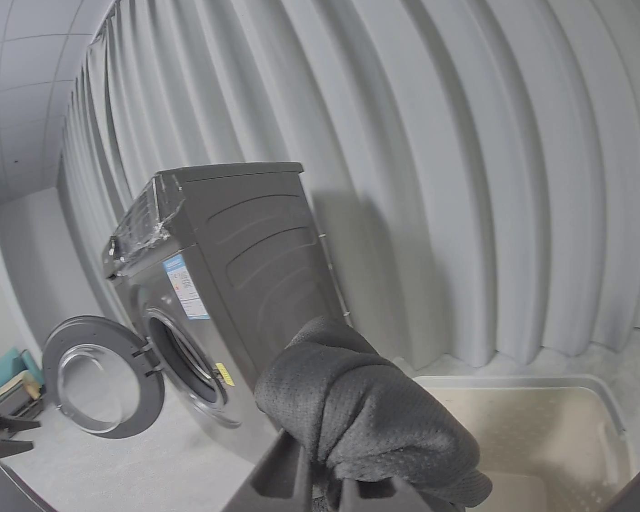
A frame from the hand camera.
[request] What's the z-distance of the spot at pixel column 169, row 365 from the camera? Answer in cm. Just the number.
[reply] 62.1
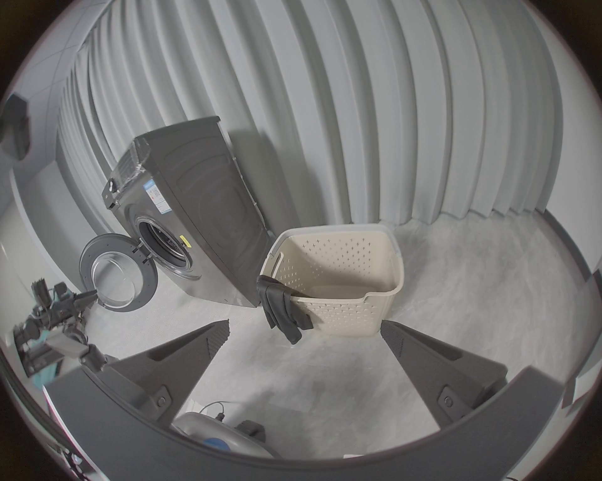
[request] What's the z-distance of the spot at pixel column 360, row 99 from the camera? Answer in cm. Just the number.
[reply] 54.5
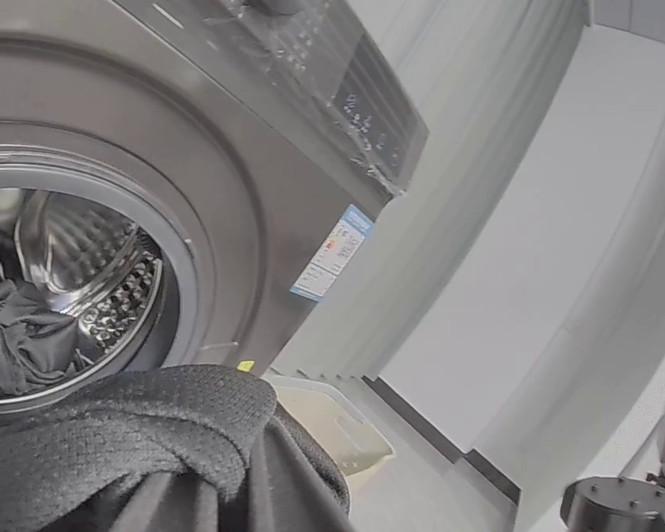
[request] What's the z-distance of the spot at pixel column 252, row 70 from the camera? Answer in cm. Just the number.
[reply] 26.6
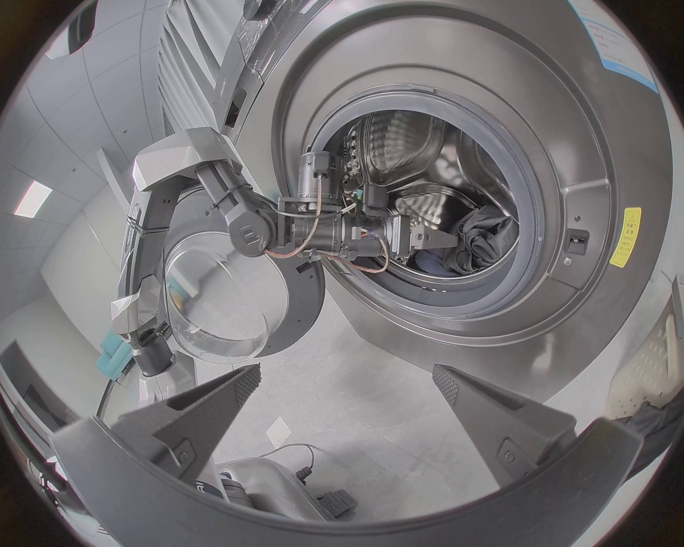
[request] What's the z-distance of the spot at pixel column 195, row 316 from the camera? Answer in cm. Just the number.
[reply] 38.7
